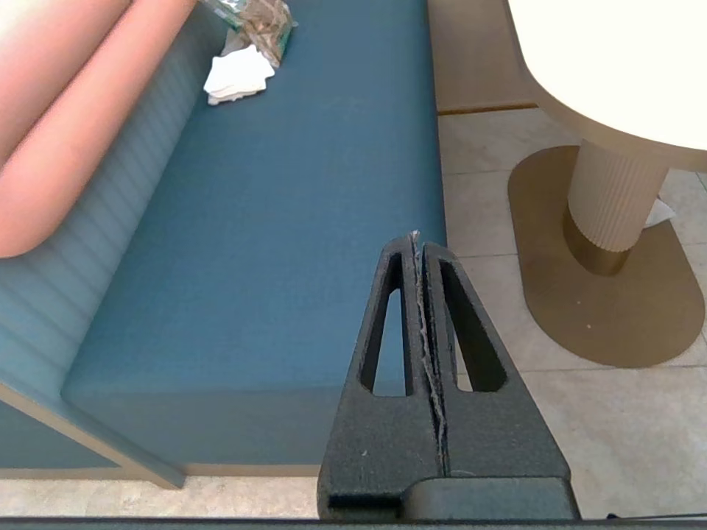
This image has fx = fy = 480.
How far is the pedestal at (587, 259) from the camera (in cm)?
129.0
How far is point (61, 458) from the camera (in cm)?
90.5
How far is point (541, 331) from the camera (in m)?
1.15
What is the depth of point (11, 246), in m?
0.56
